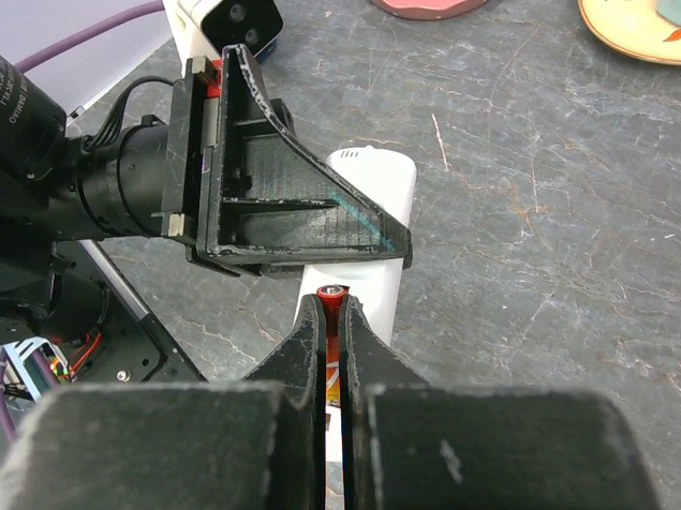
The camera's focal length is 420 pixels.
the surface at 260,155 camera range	19 cm
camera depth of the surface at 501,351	33 cm
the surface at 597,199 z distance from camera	36 cm
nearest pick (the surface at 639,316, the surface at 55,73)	the surface at 639,316
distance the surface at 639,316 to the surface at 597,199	10 cm
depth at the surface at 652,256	34 cm
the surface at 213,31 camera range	21 cm
